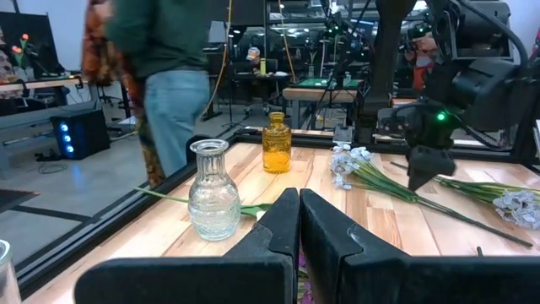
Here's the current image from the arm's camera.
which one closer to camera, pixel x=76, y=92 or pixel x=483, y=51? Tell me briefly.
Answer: Out of pixel x=76, y=92 and pixel x=483, y=51, closest to the camera is pixel x=483, y=51.
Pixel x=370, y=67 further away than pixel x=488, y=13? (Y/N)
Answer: Y.
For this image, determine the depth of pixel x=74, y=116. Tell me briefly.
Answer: Pixel x=74, y=116 appears at a camera distance of 127.2 inches.
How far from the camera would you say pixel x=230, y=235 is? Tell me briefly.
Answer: The camera is separated from pixel x=230, y=235 by 15.7 inches.
